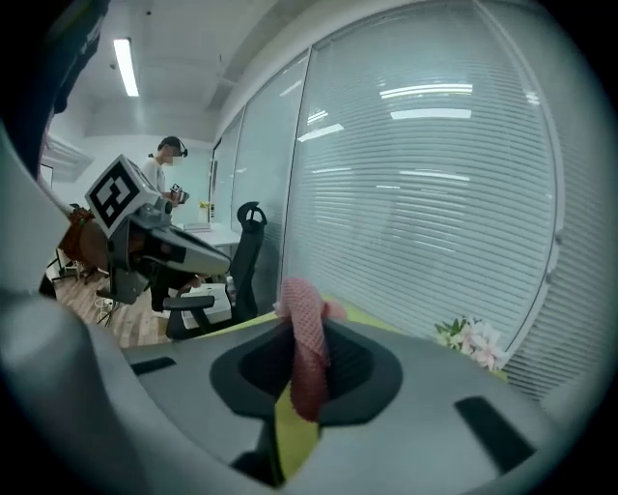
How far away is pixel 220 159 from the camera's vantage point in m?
1.77

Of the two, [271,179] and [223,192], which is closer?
[271,179]

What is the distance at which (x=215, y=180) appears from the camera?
195.1cm

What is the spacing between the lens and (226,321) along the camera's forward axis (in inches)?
27.52

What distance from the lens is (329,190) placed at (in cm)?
59.3

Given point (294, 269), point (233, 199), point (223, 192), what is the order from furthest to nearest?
point (223, 192), point (233, 199), point (294, 269)

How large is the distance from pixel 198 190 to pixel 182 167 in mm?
558

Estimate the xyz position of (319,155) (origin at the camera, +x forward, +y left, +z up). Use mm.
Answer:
(610, -43, 416)

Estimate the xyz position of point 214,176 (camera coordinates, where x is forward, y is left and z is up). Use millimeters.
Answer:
(2183, 1687, 1223)

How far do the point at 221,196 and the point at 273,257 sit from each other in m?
1.41

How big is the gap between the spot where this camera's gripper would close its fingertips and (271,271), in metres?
0.88

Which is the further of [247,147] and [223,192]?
[223,192]

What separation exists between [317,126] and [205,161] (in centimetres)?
291.4

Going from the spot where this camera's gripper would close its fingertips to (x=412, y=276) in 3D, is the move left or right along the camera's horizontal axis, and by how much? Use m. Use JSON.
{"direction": "right", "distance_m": 0.334}

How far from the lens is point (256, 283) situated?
1132mm

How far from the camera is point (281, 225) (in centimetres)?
83.0

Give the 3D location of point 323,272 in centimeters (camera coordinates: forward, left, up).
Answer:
(66.0, -6.1, -12.4)

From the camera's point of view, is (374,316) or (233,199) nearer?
(374,316)

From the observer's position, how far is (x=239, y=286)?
72.2 centimetres

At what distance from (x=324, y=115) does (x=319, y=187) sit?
36.4 cm

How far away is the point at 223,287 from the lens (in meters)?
0.82

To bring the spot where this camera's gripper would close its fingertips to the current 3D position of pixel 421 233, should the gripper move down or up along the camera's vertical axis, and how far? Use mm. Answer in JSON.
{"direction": "up", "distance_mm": 88}

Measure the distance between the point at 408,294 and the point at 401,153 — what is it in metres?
0.46

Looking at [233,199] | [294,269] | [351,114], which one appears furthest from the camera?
[233,199]

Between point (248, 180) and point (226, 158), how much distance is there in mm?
930

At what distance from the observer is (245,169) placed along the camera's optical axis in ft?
3.72

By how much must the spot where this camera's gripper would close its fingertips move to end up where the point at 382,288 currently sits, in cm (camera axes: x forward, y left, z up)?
(36.8, -26.6, -10.1)
